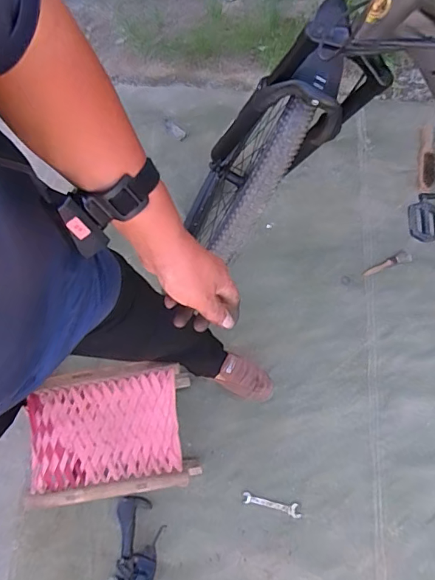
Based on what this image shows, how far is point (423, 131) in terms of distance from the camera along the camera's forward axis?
4.548 ft

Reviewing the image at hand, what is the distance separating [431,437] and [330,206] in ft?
2.305

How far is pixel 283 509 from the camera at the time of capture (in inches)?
44.40

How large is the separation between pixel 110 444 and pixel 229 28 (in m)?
1.385

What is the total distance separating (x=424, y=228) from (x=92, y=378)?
0.796 m

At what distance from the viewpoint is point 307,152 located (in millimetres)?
844

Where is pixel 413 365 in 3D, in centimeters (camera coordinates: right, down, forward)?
(53.3, 20.6, 122.4)

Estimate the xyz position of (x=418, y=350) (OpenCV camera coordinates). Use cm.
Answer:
(55.2, 16.6, 123.4)

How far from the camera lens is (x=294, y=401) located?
120.3cm

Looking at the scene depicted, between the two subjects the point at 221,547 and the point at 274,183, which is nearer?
the point at 274,183

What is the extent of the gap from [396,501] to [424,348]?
403 mm

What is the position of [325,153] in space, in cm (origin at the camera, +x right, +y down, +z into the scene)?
(34.2, -43.3, 142.8)

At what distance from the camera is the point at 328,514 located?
1126 millimetres

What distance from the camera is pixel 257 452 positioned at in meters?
1.170

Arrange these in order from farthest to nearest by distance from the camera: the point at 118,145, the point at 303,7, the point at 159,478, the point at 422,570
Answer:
1. the point at 303,7
2. the point at 422,570
3. the point at 159,478
4. the point at 118,145

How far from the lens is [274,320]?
1.251 metres

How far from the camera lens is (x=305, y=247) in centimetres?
133.2

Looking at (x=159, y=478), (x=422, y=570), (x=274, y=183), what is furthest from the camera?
(x=422, y=570)

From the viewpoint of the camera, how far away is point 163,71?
1.540m

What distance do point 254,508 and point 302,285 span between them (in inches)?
23.73

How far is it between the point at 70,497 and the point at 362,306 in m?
0.877

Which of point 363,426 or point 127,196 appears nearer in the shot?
point 127,196

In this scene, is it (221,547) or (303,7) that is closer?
(221,547)
